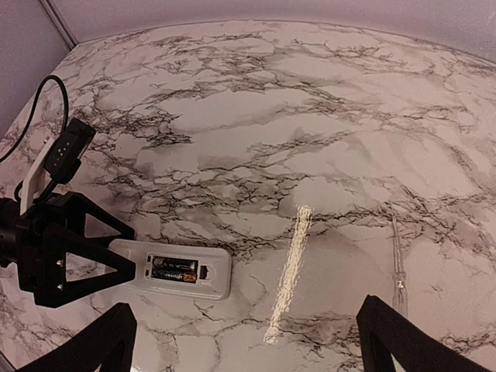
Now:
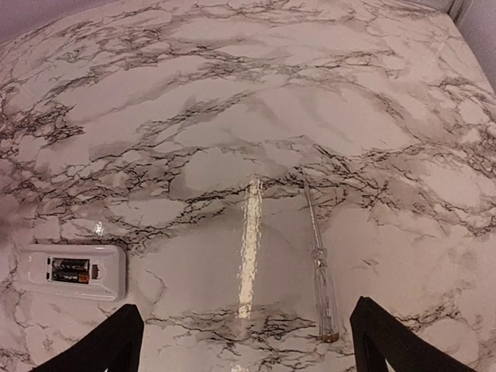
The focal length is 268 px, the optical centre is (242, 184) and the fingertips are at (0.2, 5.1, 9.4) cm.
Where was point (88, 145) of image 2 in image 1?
[197, 154]
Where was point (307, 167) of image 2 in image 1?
[395, 204]
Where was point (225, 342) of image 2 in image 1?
[313, 345]
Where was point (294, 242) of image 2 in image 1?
[381, 264]
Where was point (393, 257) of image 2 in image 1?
[454, 287]
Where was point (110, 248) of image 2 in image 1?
[220, 252]
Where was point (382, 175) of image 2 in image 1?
[452, 217]
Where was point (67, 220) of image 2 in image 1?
[170, 220]
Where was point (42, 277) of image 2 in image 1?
[140, 274]
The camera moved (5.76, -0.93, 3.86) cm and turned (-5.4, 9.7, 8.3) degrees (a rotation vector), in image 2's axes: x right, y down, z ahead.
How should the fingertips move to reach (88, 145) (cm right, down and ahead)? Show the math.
In image 1: (197, 154)
Lens distortion: too large to triangulate
Depth by eye ~ 26.3 cm
Right of the camera ~ -17.1 cm
Down from the camera ~ -4.3 cm
From the fingertips = (right, down, depth) - fingertips = (-17.1, -4.3, 26.3) - (0.2, 5.1, 9.4) = (-17.3, -9.4, 16.9) cm
Is that point where the fingertips would close? no
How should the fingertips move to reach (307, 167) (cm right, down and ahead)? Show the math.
In image 1: (395, 204)
Lens distortion: too large to triangulate
Depth by eye ~ 23.2 cm
Right of the camera ~ 5.8 cm
Down from the camera ~ -1.5 cm
From the fingertips = (right, down, depth) - fingertips = (5.8, -1.5, 23.2) - (0.2, 5.1, 9.4) = (5.6, -6.6, 13.8) cm
Is that point where the fingertips would close? no
